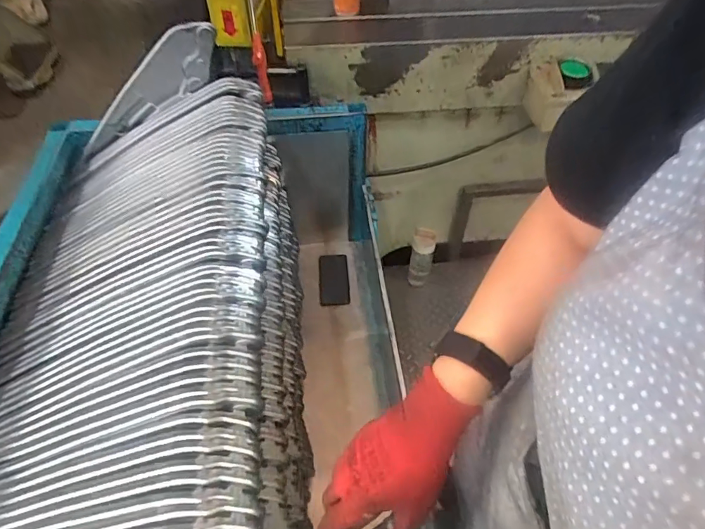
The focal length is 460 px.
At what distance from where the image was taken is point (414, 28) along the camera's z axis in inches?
45.44

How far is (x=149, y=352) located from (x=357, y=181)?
73.1 cm

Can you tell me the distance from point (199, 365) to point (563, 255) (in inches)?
14.74

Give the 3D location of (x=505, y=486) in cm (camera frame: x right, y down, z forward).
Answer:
(11.7, 16.9, 35.2)

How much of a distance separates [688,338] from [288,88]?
1.035 metres

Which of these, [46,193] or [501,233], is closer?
[46,193]

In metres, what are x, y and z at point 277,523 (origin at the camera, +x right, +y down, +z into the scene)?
(-0.086, 0.298, 0.532)

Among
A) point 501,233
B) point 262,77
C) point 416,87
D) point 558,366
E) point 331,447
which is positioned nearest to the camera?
point 558,366

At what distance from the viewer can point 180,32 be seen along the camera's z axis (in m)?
0.778

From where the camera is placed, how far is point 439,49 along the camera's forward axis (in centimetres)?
107.3

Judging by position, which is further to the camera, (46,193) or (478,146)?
(478,146)

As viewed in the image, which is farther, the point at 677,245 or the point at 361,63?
the point at 361,63

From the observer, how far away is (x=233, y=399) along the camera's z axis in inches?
18.91

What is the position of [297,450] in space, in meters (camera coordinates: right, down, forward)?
(-0.083, 0.283, 0.702)

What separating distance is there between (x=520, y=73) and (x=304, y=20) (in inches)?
21.58

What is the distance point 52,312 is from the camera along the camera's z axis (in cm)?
68.1

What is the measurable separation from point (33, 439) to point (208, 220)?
12.95 inches

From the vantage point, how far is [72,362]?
1.878 feet

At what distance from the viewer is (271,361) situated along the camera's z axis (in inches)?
25.70

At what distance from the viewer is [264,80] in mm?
1029

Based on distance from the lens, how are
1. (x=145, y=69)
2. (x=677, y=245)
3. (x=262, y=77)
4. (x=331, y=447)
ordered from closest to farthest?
1. (x=677, y=245)
2. (x=145, y=69)
3. (x=331, y=447)
4. (x=262, y=77)

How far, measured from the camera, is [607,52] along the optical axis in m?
1.127

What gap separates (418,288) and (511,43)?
0.777m
